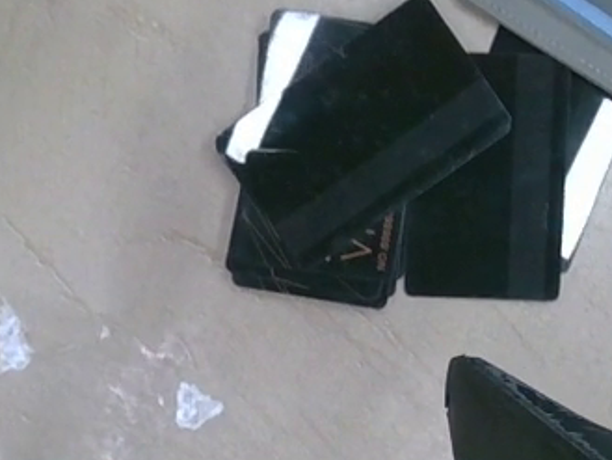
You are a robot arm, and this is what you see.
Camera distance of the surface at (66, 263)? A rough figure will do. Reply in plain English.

Estimated at 279 mm.

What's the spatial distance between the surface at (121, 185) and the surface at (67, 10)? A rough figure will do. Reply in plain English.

Estimated: 64 mm.

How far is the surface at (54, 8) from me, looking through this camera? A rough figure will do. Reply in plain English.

I'd estimate 274 mm.

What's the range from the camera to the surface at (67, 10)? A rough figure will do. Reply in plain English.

The depth is 274 mm.

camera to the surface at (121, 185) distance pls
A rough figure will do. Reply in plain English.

Its depth is about 278 mm.

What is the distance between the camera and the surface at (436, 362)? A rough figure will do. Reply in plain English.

288 mm from the camera.

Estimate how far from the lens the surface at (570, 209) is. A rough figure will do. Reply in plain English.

Looks like 285 mm.

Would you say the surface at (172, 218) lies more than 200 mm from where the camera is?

yes

